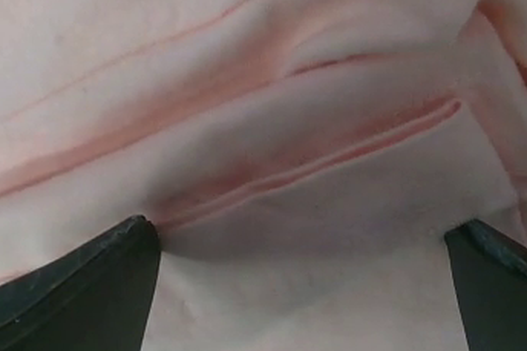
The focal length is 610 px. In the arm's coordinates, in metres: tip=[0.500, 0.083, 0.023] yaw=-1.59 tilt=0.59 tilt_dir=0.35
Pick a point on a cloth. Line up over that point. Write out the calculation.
Cloth: pixel (296, 23)
Where the gripper would land: (300, 229)
Error right in the image ≈ 0.001 m
Error up in the image ≈ 0.051 m
Image right, in the arm's axes = (cos(yaw), sin(yaw)) = (cos(-1.59), sin(-1.59)) = (-0.019, -1.000)
Image up, in the arm's axes = (-sin(yaw), cos(yaw)) = (1.000, -0.019)
Move = error right · image right + error up · image up = 0.001 · (-0.019, -1.000) + 0.051 · (1.000, -0.019) = (0.051, -0.002) m
Goal = tip + move = (0.500, 0.083) + (0.051, -0.002) = (0.551, 0.081) m
Distance to move = √(0.051² + (-0.002)²) = 0.051 m
Lined up to begin with (within 0.02 m)? 0.051 ≥ 0.02, so no
